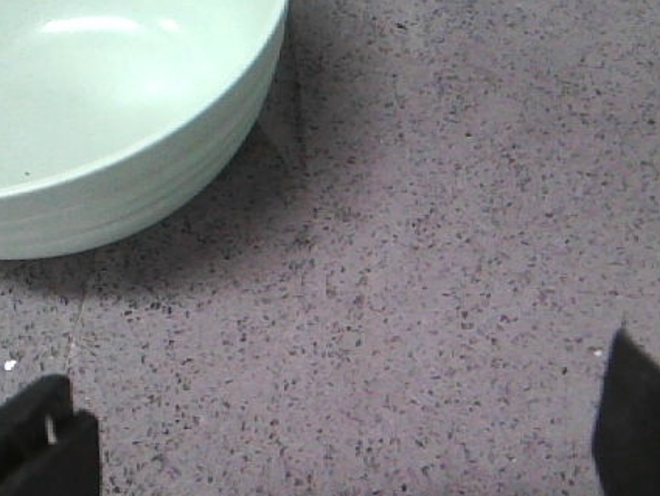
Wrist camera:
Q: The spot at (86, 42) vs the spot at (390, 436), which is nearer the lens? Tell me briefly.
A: Should be the spot at (390, 436).
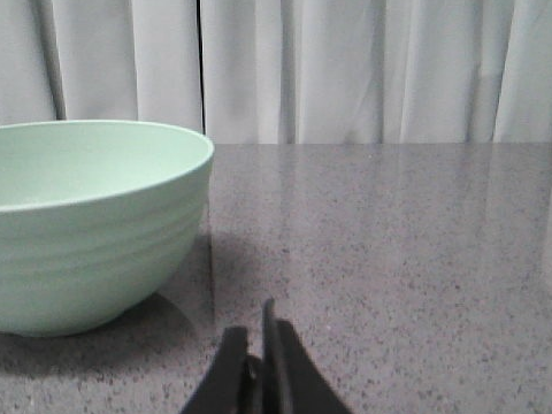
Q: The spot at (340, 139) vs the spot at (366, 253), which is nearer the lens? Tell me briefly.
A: Should be the spot at (366, 253).
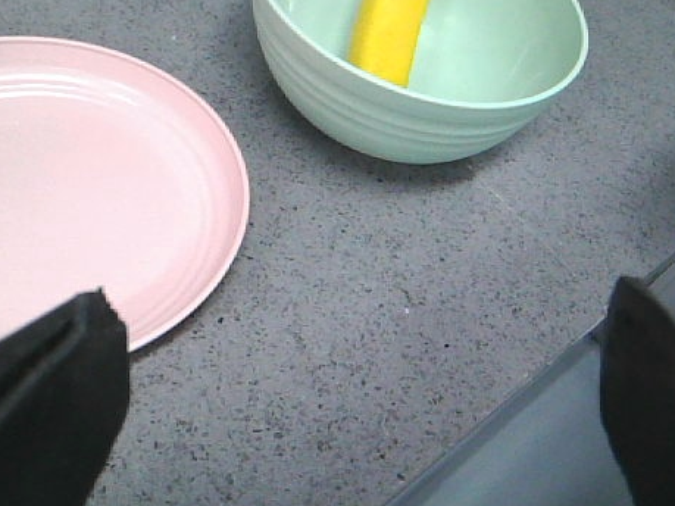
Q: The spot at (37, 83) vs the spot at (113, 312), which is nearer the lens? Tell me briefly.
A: Should be the spot at (113, 312).
